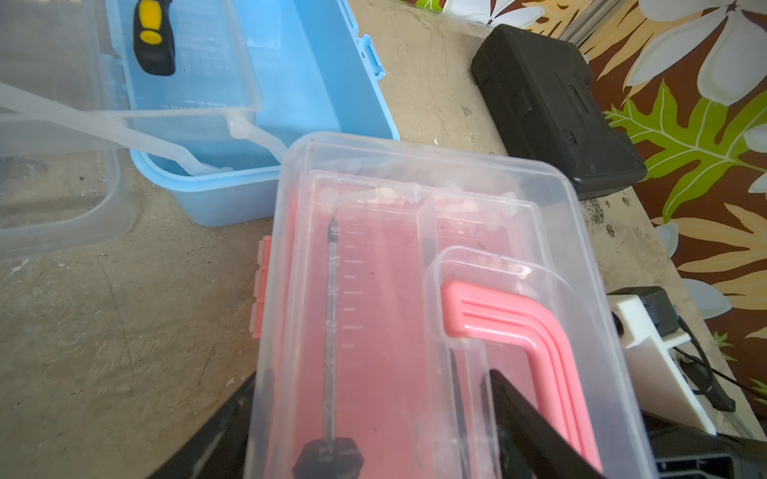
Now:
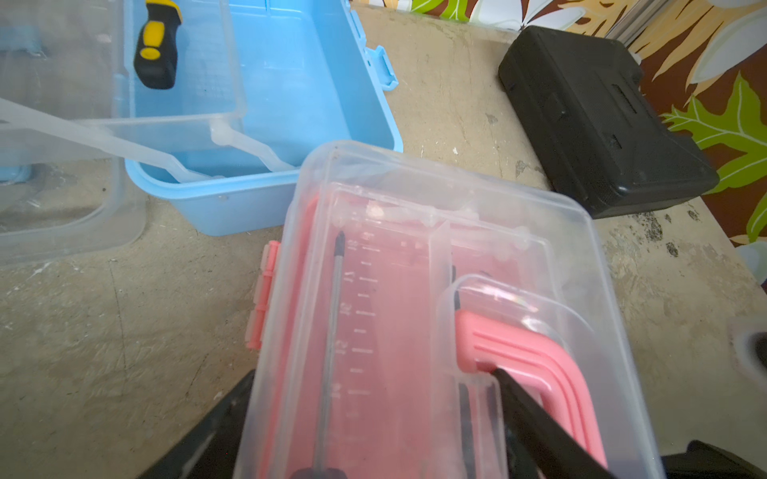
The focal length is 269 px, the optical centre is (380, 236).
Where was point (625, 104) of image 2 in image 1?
[579, 103]
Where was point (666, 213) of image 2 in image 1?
[606, 200]
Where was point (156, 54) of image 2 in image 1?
[157, 38]
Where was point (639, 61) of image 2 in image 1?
[587, 62]
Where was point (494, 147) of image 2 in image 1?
[469, 139]
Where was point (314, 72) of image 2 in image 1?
[298, 56]
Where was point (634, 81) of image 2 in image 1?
[585, 82]
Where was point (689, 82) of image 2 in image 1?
[626, 84]
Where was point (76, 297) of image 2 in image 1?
[66, 295]
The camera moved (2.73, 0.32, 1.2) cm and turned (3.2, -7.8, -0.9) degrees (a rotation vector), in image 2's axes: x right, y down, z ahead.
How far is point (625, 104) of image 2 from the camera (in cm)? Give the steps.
In image 1: (579, 103)
Lens distortion: small, but non-square pixels can throw off triangulation
Estimated depth ≈ 32.2 cm
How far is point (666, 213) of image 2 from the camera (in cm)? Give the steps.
In image 1: (606, 200)
Lens distortion: small
Without the rotation = (606, 200) rotated by (-3.2, 7.8, 0.9) degrees = (676, 216)
Disparity in x = 676 - 666 = 10 px
Pixels from centre = 676 - 380 = 296 px
Depth = (focal length · move right - pixels from centre · move ahead) / disparity = (269 · 2.73 - 296 · 1.2) / 10 = (734.37 - 355.2) / 10 = 379.17 / 10 = 37.9 cm
